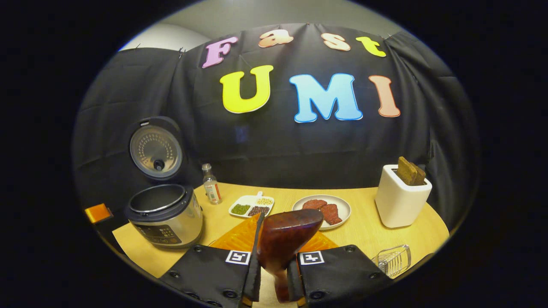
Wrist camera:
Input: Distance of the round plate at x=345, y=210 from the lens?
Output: roughly 39.6 centimeters
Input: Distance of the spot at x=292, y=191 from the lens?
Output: roughly 64.9 centimeters
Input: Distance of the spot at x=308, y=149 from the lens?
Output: roughly 68.9 centimeters
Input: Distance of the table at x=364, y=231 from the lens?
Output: roughly 28.5 centimeters
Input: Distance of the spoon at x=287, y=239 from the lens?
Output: roughly 6.1 centimeters
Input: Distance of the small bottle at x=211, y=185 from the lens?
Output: roughly 52.6 centimeters
